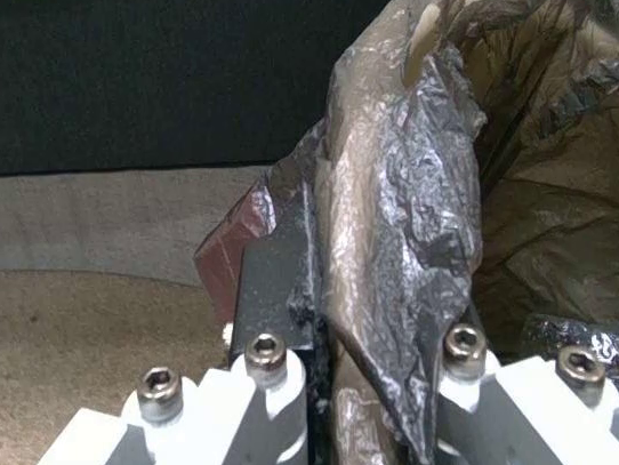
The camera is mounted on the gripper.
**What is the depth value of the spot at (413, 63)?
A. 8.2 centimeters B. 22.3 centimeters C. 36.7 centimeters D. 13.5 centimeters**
D.

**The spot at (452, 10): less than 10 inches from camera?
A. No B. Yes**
B.

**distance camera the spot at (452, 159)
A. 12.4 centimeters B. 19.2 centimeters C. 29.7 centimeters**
A.

